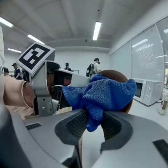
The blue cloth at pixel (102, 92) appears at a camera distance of 0.09 m.
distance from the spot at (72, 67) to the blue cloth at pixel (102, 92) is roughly 3.68 m
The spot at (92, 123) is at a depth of 0.09 m.
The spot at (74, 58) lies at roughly 3.43 m from the camera.
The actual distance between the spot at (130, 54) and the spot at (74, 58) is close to 3.11 m.
